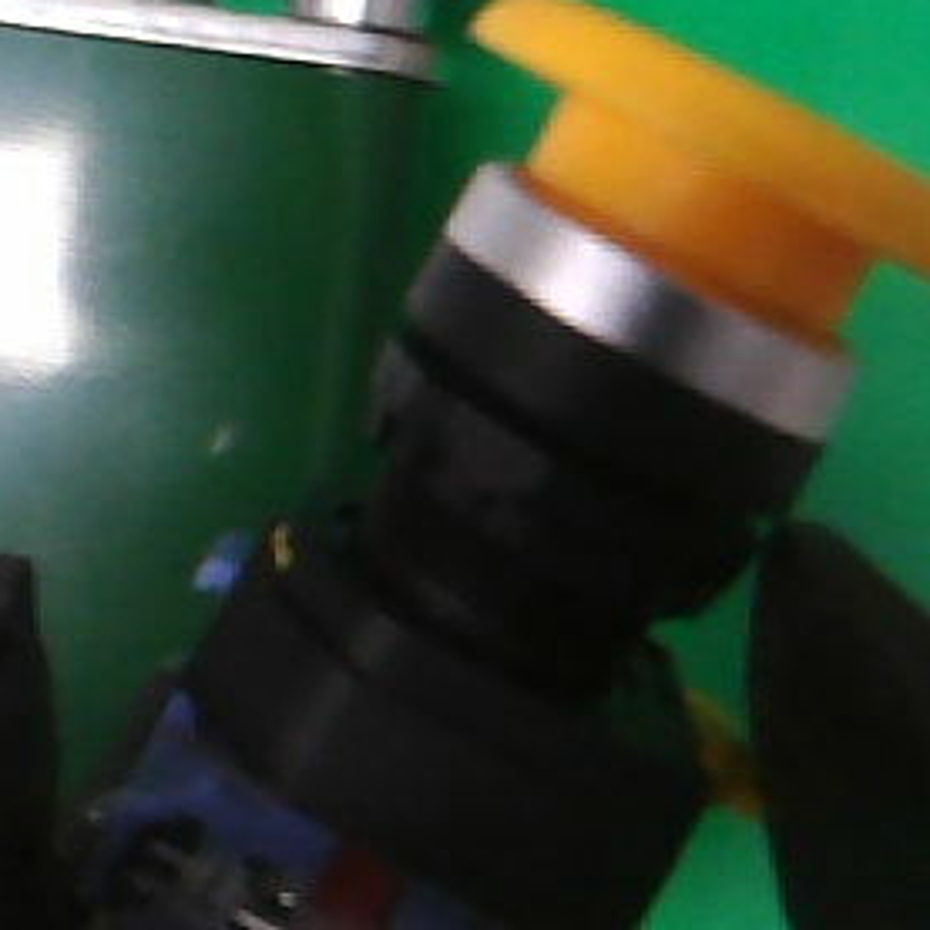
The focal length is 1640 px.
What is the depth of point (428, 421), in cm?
10.6
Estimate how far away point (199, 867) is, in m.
0.099
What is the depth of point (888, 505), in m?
0.280
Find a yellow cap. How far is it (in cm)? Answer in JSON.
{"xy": [706, 172], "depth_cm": 10.3}
